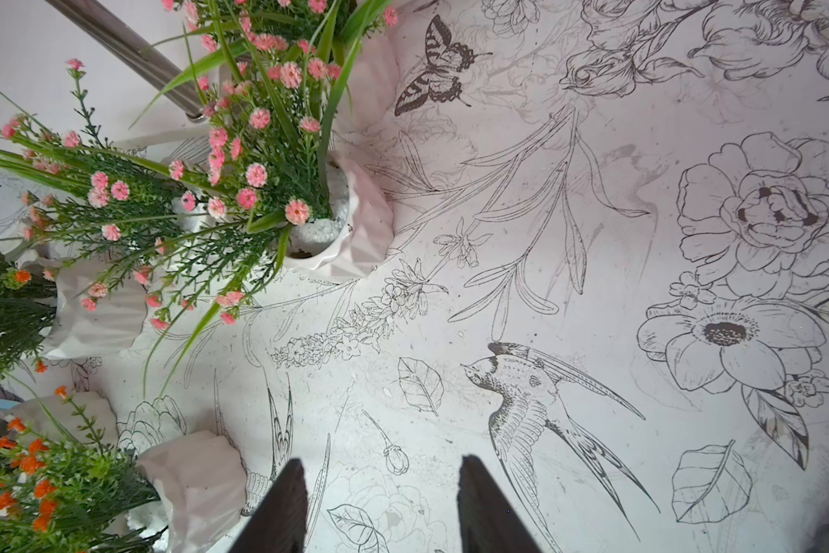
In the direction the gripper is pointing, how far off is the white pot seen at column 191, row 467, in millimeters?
141
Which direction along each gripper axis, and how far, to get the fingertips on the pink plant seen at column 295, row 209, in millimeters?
left by 41, up by 31, forward by 107
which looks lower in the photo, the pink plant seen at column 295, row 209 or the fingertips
The fingertips.
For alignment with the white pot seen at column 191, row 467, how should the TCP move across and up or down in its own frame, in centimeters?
left by 15.5, down by 18.3
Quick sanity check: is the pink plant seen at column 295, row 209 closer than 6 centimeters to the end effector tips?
No.
